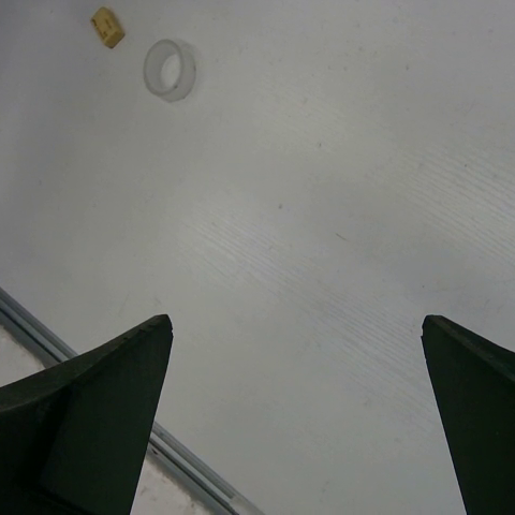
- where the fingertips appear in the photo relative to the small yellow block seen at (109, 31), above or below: Below.
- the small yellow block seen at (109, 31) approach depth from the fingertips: 376 mm.
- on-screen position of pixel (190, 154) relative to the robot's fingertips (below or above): Above.
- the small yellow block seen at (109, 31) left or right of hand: Left.
